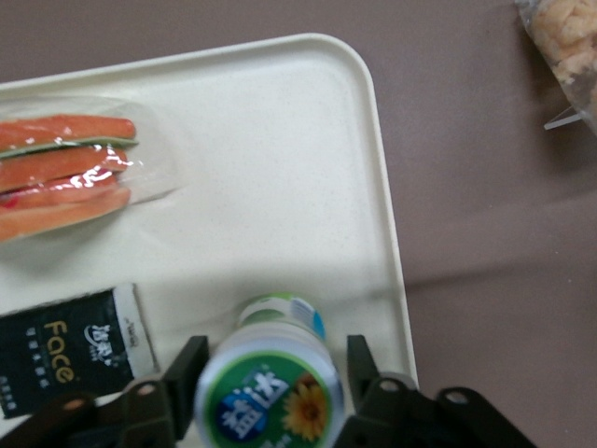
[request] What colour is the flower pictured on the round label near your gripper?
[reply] Yellow-orange with a dark centre
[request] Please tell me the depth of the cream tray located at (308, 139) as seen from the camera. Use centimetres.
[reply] Looks like 20.6 cm.
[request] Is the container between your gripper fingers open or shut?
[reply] Shut
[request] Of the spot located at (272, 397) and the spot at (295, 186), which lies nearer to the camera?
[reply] It's the spot located at (272, 397).
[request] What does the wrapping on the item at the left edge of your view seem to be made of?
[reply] It seems to be made of clear plastic.
